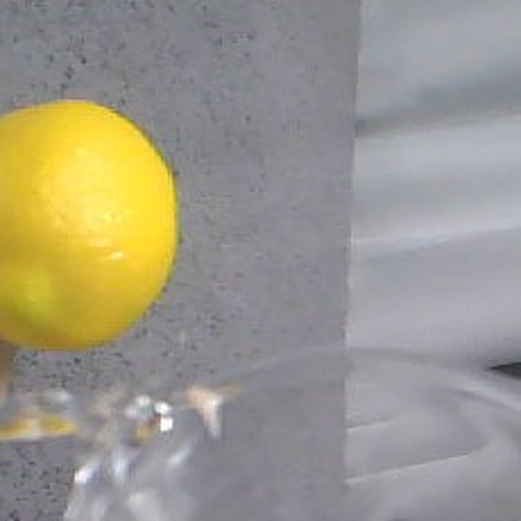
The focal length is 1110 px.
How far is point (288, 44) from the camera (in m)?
0.660
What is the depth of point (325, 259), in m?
0.676
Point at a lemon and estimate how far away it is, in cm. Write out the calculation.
Location: (57, 202)
Opposite edges: (56, 103), (56, 347)
Size in pixels = 347 - 103 = 244 px
True size ≈ 7.0 cm
Depth = focal length × true size / size in pixels = 1110 × 7.0 / 244 = 31.8 cm
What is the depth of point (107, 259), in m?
0.296
